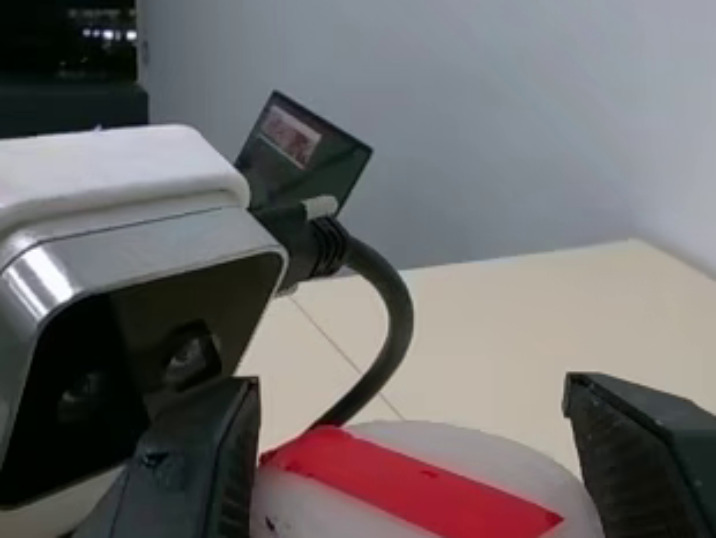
Operator: So how far away from us is pixel (x=652, y=481) in this picture in cm? Leave out the unit.
Robot: 8.2
Operator: As seen in the photo, which lies farther from the camera: pixel (x=232, y=405) or pixel (x=250, y=305)?
Robot: pixel (x=250, y=305)
Operator: Tell me the distance from the viewpoint to pixel (x=84, y=529). [cm] Leave out the unit.
Robot: 7.0
Operator: Camera-to-pixel (x=419, y=458) range in cm? Leave out the unit.
Robot: 10.2
Operator: Can you tell how far pixel (x=553, y=492) is from the camera in cm? Leave out the unit.
Robot: 9.6
Operator: How distant is pixel (x=232, y=405) from pixel (x=84, y=529) in cm? Leave out the unit.
Robot: 2.3
Operator: please estimate depth for pixel (x=527, y=476)
[cm] Leave out the unit.
Robot: 9.9
